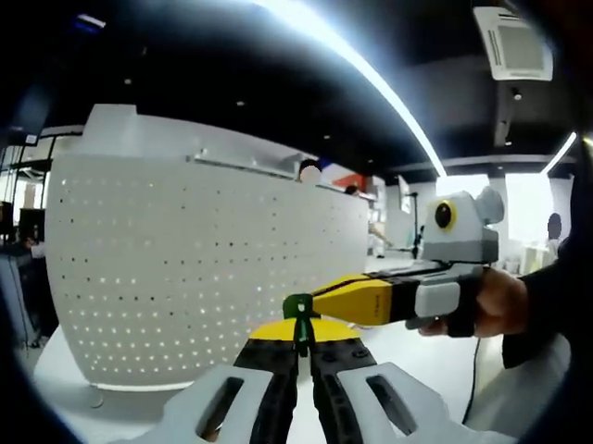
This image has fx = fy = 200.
I'm checking: pixel (352, 148) further than 1.7 meters from the camera? True or false?
=> true
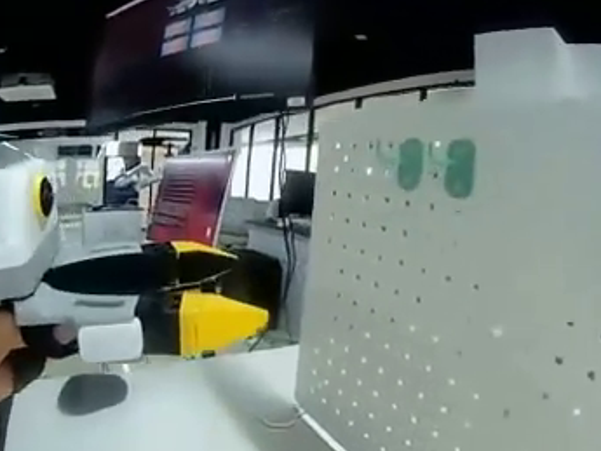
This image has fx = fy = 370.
I'm checking: pixel (406, 148) further than 0.17 meters from the camera? True or false?
=> true
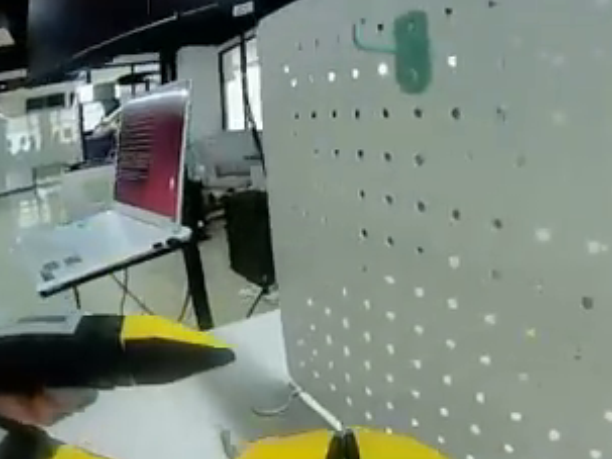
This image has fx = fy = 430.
I'm checking: pixel (255, 247) further than 5 meters from the camera? True or false?
=> false
